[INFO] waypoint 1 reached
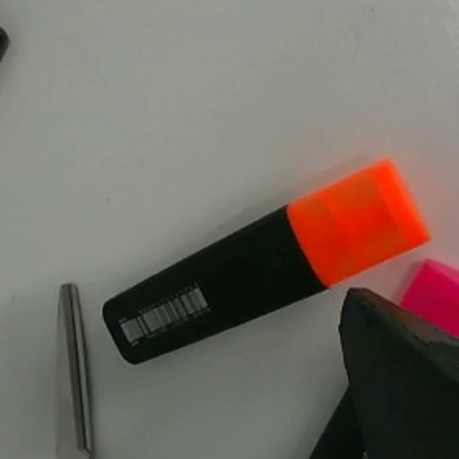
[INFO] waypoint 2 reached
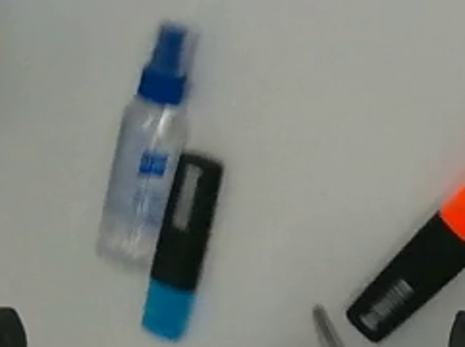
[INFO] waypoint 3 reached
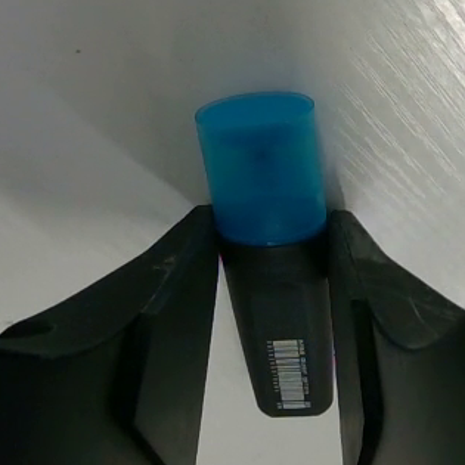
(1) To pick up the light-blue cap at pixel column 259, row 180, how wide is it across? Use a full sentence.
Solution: Measured across, the light-blue cap at pixel column 259, row 180 comes to 1.0 in.
